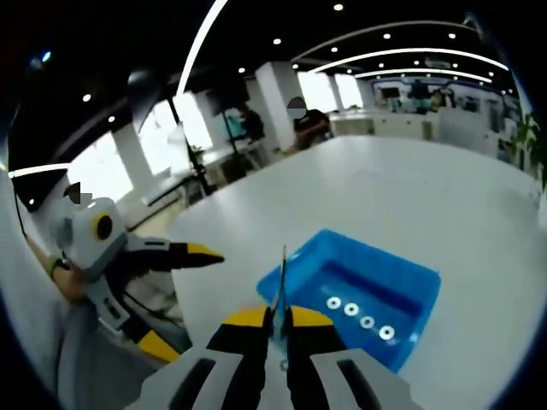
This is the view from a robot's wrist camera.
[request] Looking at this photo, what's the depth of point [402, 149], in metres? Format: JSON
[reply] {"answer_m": 0.594}
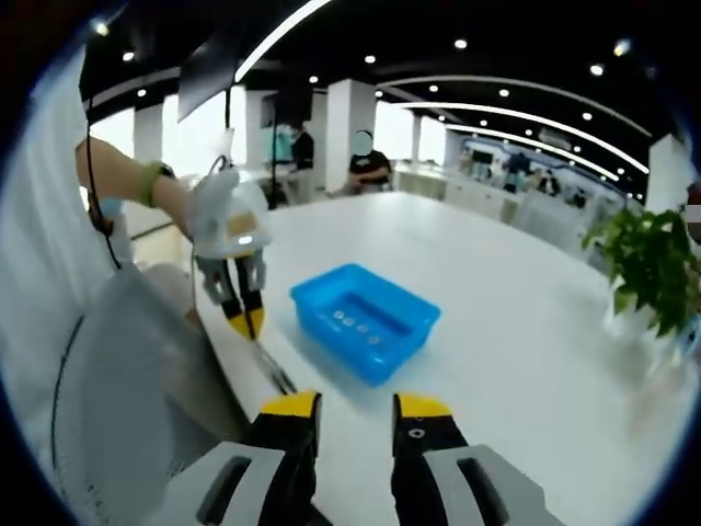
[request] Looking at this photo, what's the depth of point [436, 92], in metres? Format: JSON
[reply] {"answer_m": 3.210}
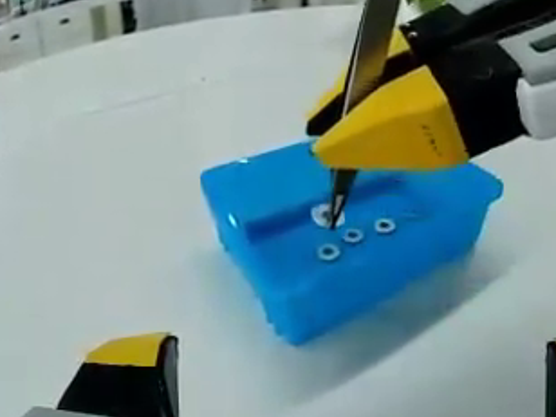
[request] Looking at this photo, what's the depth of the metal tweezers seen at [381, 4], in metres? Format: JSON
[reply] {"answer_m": 0.093}
